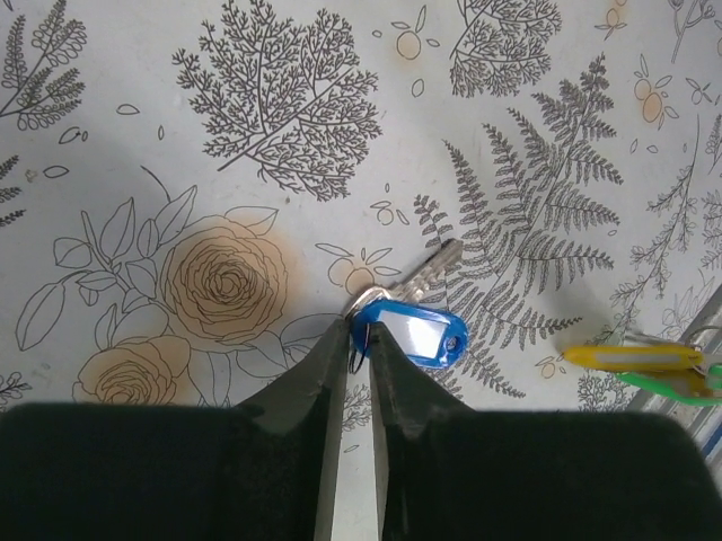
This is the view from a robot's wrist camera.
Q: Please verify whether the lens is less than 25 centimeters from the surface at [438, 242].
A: yes
